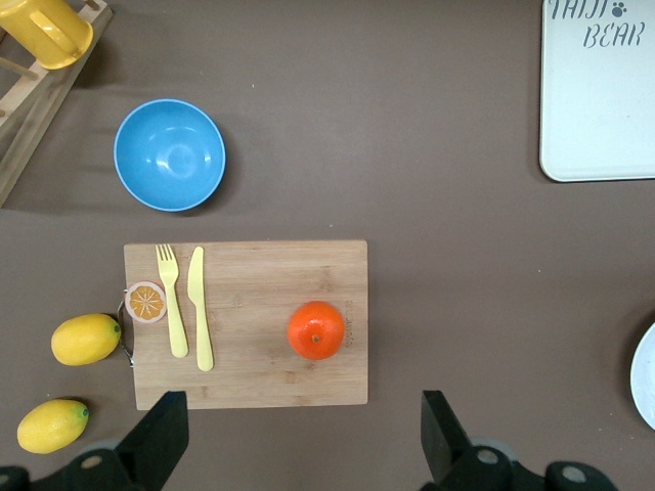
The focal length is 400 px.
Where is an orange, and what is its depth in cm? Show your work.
Pixel: (317, 326)
Endpoints: (316, 301), (316, 359)
Span in the image = 359 - 301 = 58 px
Actual span: about 7.4 cm
Distance from the camera = focal length * actual span / span in the image = 400 * 7.4 / 58 = 51.0 cm
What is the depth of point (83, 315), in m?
0.521
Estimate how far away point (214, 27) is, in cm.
51.3
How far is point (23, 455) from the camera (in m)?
0.573
